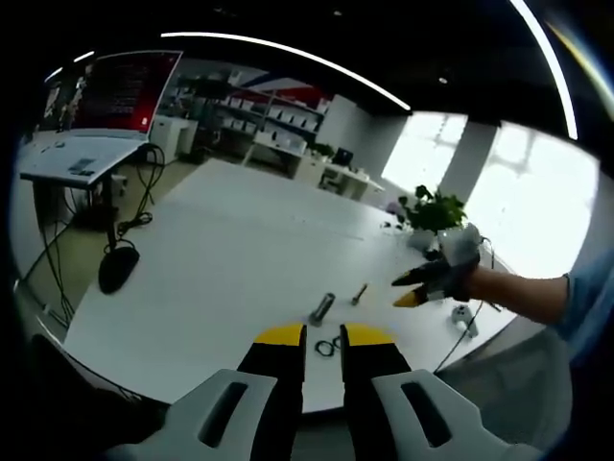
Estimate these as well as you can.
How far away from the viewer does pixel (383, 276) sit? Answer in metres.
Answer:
Roughly 0.614 m.
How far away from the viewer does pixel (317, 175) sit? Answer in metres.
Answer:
Roughly 3.216 m.
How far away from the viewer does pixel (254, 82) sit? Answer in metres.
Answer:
Roughly 4.434 m.
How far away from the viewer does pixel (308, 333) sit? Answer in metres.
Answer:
Roughly 0.324 m.
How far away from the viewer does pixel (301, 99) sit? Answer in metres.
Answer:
Roughly 4.956 m.
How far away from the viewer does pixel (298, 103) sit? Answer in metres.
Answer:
Roughly 4.980 m.
